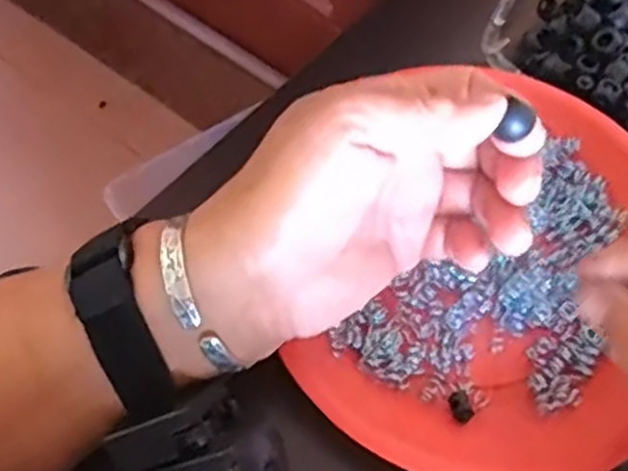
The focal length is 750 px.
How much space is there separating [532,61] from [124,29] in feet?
4.556

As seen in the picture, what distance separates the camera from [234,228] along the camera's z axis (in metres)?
0.238

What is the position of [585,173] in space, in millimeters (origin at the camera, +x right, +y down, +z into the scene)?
(131, -30, 365)

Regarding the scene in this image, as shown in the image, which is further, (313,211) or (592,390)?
(592,390)

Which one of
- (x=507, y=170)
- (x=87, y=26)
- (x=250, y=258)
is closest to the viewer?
(x=250, y=258)

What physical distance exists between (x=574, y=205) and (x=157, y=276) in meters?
0.215

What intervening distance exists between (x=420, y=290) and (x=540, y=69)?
141mm

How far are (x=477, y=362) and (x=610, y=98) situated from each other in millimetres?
158

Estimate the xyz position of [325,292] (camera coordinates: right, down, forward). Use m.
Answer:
(0.004, 0.020, 0.259)

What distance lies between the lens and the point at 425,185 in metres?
0.284

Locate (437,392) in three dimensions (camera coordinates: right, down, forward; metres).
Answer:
(0.053, 0.068, 0.326)

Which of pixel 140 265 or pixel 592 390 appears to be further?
pixel 592 390

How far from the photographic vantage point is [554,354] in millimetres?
335

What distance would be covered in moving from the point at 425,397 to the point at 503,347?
43mm

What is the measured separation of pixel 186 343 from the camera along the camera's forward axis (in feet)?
0.812

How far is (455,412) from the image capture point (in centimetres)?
31.8

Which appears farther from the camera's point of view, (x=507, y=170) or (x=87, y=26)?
(x=87, y=26)

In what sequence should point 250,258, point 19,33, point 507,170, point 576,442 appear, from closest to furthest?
point 250,258
point 507,170
point 576,442
point 19,33

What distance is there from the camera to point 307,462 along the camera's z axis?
0.359m

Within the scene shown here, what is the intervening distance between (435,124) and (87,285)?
0.128 metres

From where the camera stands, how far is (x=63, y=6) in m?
1.571

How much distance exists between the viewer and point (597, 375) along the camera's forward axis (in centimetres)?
33.2

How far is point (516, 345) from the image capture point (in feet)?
1.110
